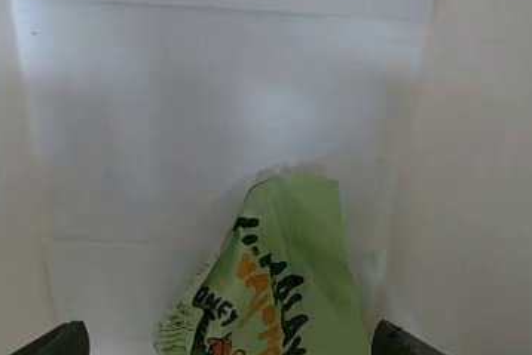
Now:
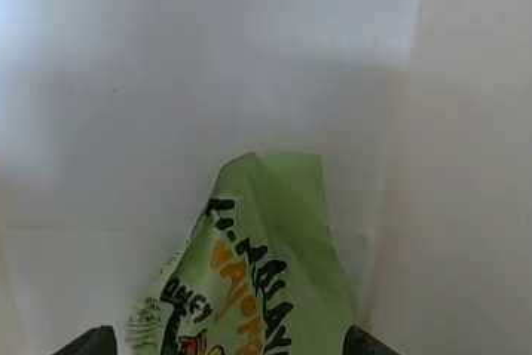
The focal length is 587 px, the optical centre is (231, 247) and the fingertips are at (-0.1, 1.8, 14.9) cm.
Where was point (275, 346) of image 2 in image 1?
out of view
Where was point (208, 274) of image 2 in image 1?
[235, 283]
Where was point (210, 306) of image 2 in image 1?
[236, 312]
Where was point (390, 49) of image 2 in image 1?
[397, 88]
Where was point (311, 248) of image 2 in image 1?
[326, 264]
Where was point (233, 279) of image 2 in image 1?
[257, 289]
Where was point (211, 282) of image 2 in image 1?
[237, 291]
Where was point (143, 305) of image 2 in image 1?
[174, 311]
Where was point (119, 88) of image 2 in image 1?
[159, 118]
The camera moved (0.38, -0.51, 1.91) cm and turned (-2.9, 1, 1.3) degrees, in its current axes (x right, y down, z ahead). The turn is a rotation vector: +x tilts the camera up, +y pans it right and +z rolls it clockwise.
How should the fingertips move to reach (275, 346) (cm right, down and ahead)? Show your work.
Match in image 1: out of view, so can't triangulate
Depth by eye ~ 17.6 cm
Right of the camera = (x - centre x) * depth / focal length = (275 - 231) * 17.6 / 587 = 1.3 cm
Down from the camera = (y - centre y) * depth / focal length = (346 - 247) * 17.6 / 587 = 3.0 cm
Offset = (right, down, depth) - fingertips = (1.3, 3.0, 17.6) - (-0.1, 1.8, 14.9) = (1.4, 1.2, 2.7) cm
If I closed now, would that point be between the fingertips? no
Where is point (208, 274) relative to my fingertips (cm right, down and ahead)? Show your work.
Match in image 1: (235, 283)
Lens distortion: small, but the point shifts too little to triangulate reliably
Depth by eye ~ 15.5 cm
Right of the camera = (x - centre x) * depth / focal length = (208 - 231) * 15.5 / 587 = -0.6 cm
Down from the camera = (y - centre y) * depth / focal length = (274 - 247) * 15.5 / 587 = 0.7 cm
Offset = (right, down, depth) - fingertips = (-0.6, 0.7, 15.5) - (-0.1, 1.8, 14.9) = (-0.5, -1.1, 0.6) cm
If I closed now, would that point be between the fingertips? maybe
